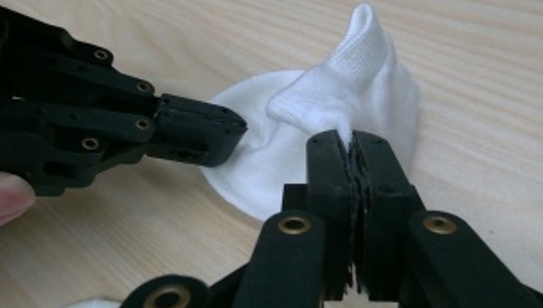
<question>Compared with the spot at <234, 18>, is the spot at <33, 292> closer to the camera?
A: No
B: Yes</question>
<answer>B: Yes</answer>
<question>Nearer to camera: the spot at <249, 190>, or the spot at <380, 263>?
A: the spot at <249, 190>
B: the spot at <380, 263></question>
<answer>B: the spot at <380, 263></answer>
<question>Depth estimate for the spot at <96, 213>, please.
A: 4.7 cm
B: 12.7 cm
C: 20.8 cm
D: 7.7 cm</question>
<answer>C: 20.8 cm</answer>
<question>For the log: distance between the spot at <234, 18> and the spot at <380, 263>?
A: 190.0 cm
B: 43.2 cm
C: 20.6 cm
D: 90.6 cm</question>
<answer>C: 20.6 cm</answer>
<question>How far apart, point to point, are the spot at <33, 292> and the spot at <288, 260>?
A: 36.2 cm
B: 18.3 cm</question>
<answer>B: 18.3 cm</answer>
